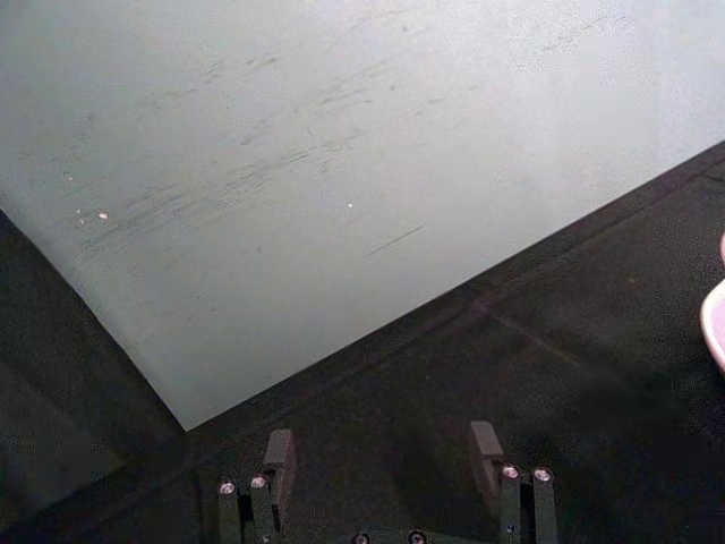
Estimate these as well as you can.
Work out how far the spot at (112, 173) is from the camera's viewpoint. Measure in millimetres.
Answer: The depth is 590 mm.
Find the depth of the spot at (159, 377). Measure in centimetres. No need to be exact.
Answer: It's about 69 cm away.
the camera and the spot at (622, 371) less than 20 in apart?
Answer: yep
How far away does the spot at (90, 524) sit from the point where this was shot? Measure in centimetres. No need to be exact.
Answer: It's 35 cm away.
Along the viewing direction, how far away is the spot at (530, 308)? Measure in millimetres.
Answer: About 386 mm from the camera.
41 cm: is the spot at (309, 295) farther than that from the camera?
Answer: yep
